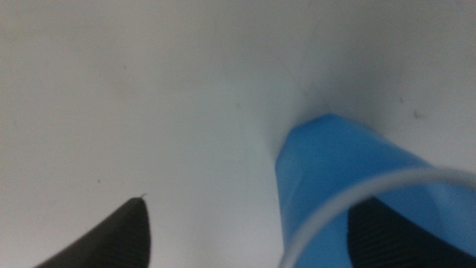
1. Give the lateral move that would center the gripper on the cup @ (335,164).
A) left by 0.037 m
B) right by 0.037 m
B
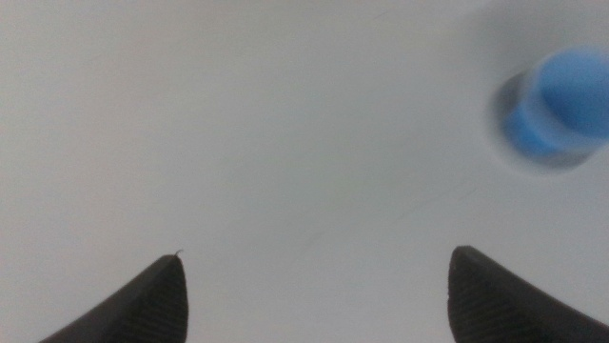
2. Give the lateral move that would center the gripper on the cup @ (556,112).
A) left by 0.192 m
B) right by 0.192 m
B
